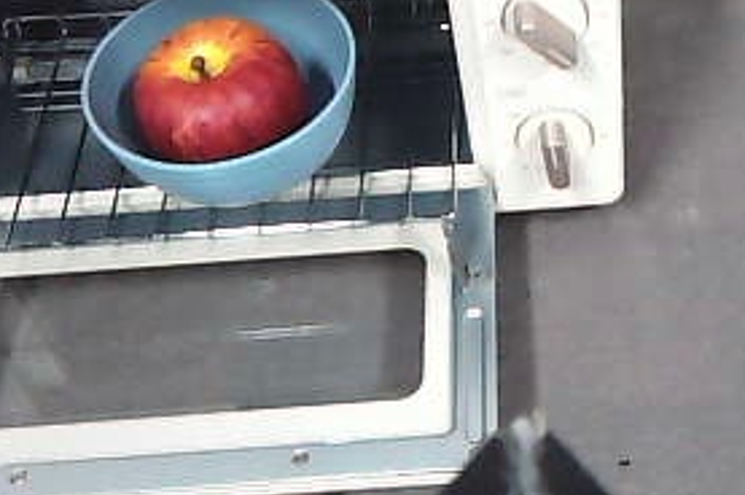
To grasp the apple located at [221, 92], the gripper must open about 7.3cm.
